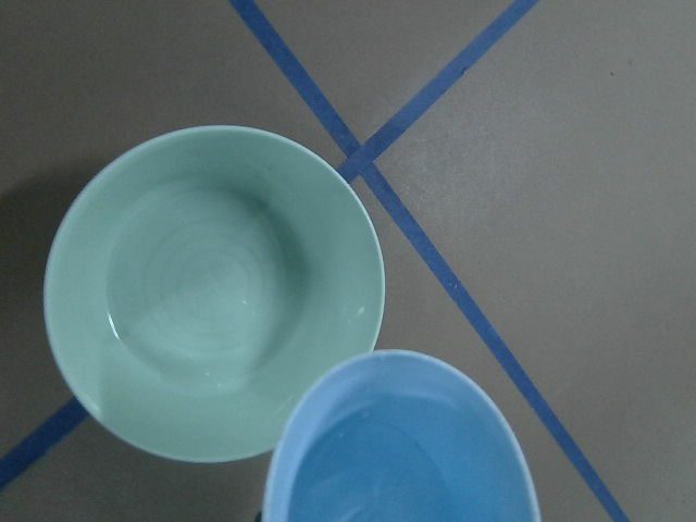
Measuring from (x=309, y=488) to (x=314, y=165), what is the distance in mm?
112

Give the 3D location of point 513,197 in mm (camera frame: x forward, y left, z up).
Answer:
(290, -95, 36)

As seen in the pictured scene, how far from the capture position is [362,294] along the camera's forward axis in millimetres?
208

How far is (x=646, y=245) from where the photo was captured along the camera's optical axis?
1.123 feet

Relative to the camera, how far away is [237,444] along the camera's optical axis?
0.181m

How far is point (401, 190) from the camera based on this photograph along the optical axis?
0.257 metres

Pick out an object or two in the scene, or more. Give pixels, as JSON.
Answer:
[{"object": "water", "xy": [397, 463]}]

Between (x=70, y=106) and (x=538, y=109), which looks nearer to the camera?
(x=70, y=106)

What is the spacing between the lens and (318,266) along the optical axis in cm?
22.3

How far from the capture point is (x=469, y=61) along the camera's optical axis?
0.274 m

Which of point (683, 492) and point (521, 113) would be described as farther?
point (683, 492)

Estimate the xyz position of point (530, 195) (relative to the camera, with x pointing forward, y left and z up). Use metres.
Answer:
(0.295, -0.107, 0.038)

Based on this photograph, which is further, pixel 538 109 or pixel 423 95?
pixel 538 109

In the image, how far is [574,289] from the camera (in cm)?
31.3

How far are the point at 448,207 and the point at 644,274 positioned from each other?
6.66 inches

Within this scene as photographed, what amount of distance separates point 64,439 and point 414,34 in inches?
9.60

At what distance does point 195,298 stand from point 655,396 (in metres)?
0.322

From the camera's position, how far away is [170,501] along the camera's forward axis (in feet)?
0.689
